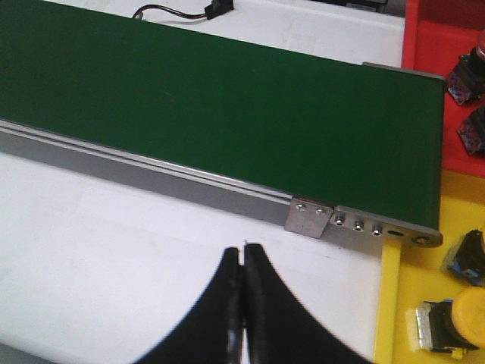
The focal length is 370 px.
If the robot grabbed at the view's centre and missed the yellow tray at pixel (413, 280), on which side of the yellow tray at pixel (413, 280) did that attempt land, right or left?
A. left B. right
A
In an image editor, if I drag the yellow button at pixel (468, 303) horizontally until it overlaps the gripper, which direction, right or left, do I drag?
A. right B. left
B
